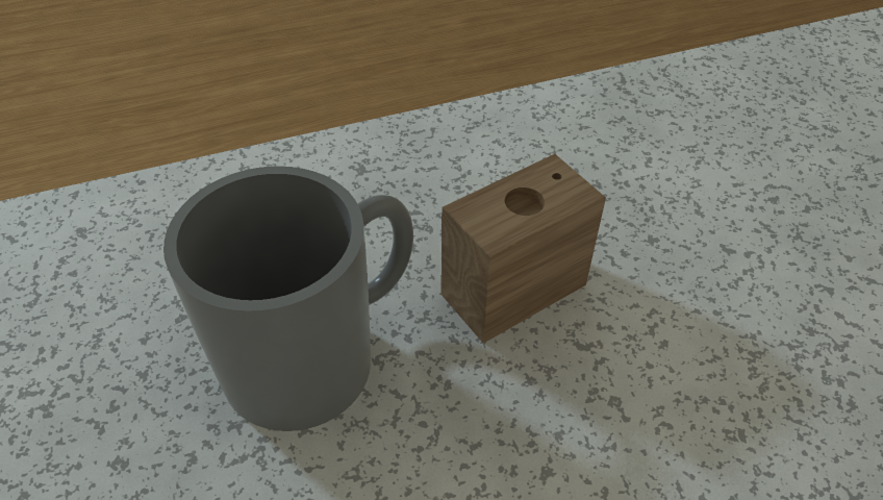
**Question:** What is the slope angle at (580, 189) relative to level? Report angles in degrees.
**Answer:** 0

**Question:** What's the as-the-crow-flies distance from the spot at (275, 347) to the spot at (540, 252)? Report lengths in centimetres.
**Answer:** 13.4

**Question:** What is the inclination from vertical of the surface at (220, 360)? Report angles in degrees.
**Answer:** 2

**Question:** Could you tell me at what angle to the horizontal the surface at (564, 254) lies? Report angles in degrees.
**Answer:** 90

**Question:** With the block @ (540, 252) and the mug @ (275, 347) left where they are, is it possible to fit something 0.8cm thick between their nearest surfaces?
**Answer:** Yep

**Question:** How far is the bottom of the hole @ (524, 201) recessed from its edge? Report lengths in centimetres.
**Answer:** 0.7

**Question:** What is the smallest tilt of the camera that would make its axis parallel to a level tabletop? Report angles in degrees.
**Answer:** 48

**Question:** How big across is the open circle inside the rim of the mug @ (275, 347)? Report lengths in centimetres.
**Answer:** 7.0

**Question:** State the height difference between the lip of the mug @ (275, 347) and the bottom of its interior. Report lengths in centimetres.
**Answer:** 8.9

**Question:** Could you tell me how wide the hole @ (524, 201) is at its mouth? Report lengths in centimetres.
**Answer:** 1.9

